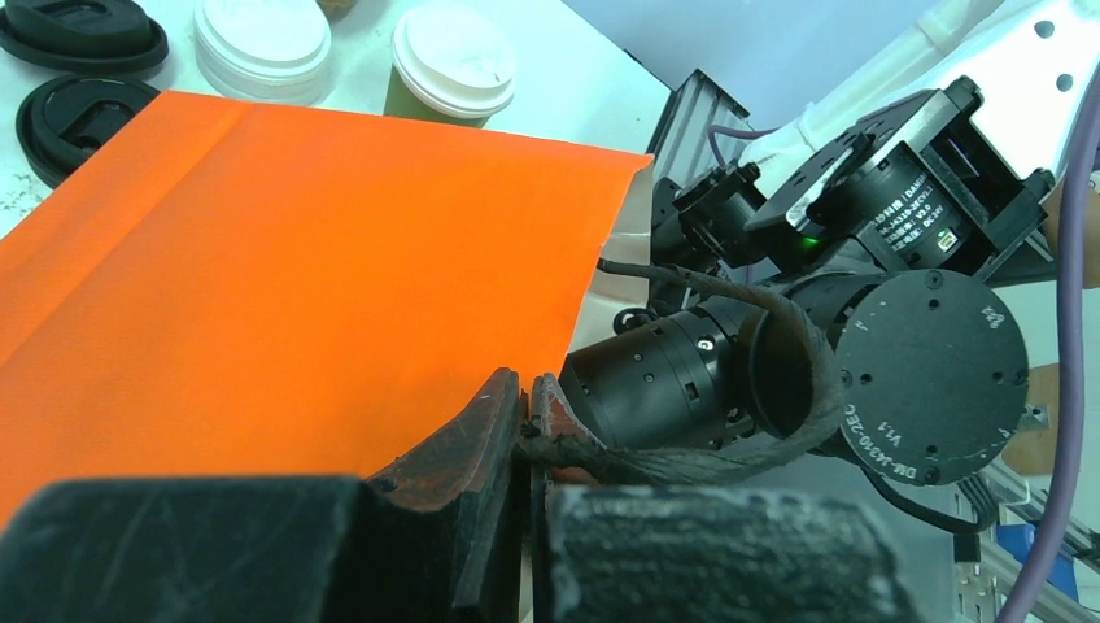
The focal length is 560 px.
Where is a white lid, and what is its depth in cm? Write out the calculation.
Pixel: (452, 51)
Opposite edges: (393, 61), (515, 61)
Apparent span = 515 - 393 = 122 px
Real span ≈ 8.4 cm
Depth = focal length * real span / apparent span = 560 * 8.4 / 122 = 38.6 cm
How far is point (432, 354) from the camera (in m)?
0.19
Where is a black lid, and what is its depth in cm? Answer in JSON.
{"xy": [78, 109], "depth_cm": 33.5}
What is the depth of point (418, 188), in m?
0.24
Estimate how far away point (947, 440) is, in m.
0.14
